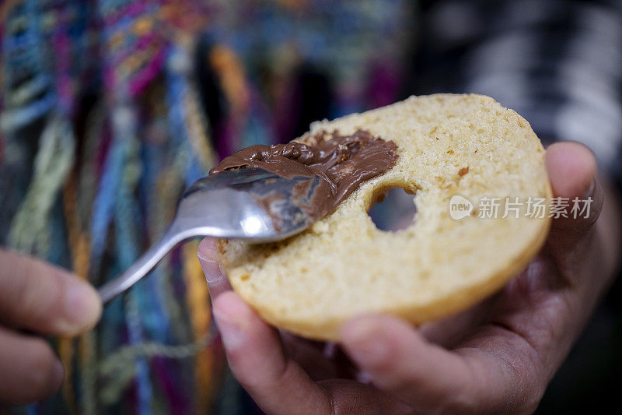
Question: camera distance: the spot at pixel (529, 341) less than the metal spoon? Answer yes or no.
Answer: no

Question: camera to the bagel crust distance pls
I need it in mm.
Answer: 163

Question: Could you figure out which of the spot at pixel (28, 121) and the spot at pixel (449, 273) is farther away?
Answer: spot at pixel (28, 121)

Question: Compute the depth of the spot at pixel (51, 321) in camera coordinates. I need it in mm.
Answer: 151

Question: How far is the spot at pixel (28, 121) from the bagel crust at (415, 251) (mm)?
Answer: 174

